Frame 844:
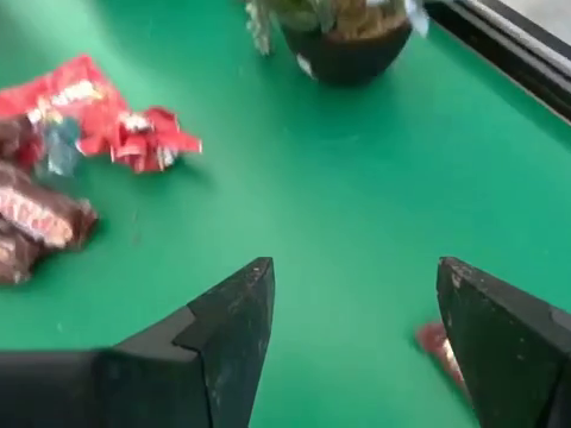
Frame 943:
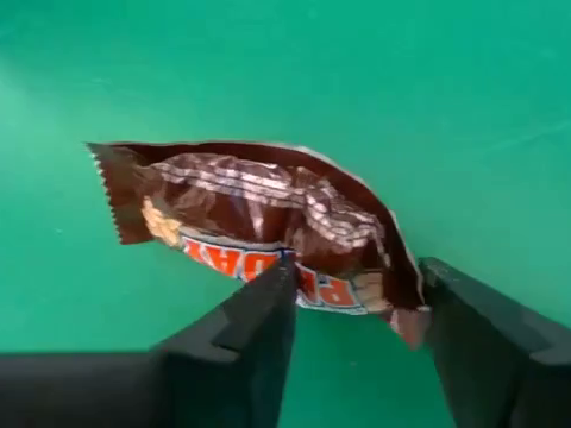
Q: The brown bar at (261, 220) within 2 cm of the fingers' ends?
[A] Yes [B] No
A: B
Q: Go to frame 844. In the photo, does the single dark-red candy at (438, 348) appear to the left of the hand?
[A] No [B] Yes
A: A
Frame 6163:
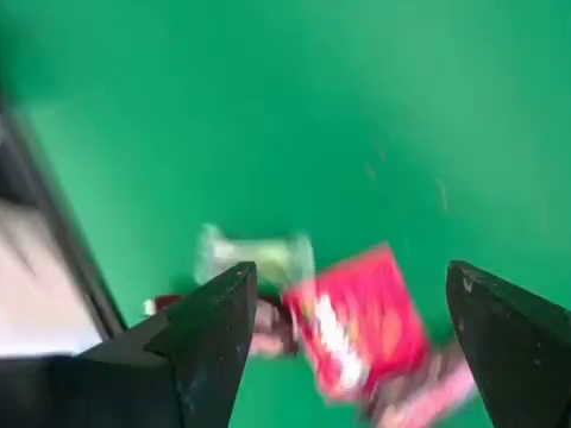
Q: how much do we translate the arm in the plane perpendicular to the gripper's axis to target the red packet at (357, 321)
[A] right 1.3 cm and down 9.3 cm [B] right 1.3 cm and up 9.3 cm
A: A
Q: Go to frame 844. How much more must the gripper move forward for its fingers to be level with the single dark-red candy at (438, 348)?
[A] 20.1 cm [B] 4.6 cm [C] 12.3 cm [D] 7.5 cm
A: D
